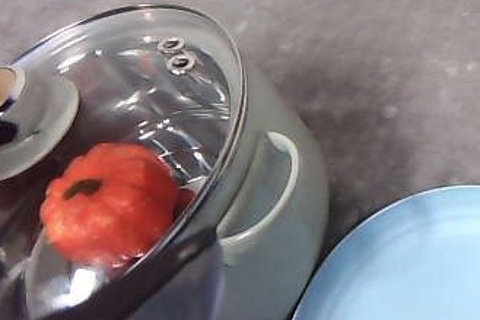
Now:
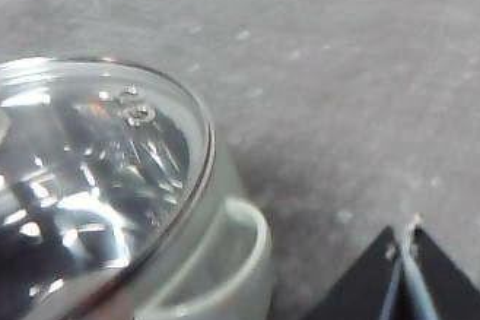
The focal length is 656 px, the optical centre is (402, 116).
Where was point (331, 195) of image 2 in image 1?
[377, 91]
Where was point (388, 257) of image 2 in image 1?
on the gripper
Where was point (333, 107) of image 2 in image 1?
[372, 0]
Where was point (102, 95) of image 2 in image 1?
[148, 40]
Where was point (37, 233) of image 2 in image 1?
hidden
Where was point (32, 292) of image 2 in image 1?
hidden
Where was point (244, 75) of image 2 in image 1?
out of view
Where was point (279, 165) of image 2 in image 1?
[328, 67]
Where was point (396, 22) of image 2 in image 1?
out of view
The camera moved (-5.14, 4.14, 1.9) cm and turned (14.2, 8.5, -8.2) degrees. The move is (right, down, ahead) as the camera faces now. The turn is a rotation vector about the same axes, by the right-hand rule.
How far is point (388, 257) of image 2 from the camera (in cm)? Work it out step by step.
Match in image 1: it moves with the camera, so can't triangulate
Depth: about 11.2 cm
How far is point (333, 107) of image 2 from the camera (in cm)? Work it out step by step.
Match in image 1: (372, 0)
Lens distortion: small
With the camera's turn undone = (372, 0) rotated by (-14.2, -8.5, 8.2) degrees = (279, 153)
Parallax in x = 279 - 333 = -54 px
Pixels from centre = 279 - 402 = -123 px
Depth = (focal length * move right - pixels from centre * move ahead) / parallax = (656 * (-5.14) - (-123) * 1.9) / (-54) = (-3371.84 - (-233.7)) / (-54) = -3138.14 / (-54) = 58.1 cm
